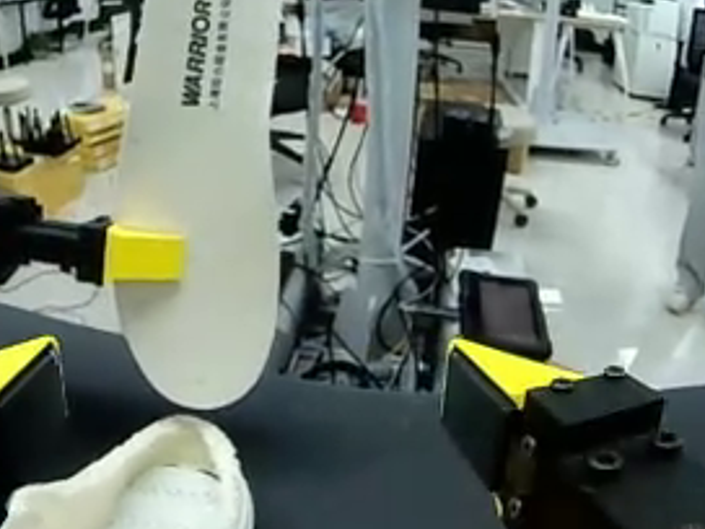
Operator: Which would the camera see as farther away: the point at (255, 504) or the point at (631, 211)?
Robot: The point at (631, 211).
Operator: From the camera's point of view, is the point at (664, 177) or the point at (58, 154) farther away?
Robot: The point at (664, 177).
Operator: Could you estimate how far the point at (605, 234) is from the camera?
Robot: 2.31 m.
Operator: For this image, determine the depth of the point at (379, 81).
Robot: 0.95 m.
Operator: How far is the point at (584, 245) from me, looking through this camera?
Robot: 2.24 m.
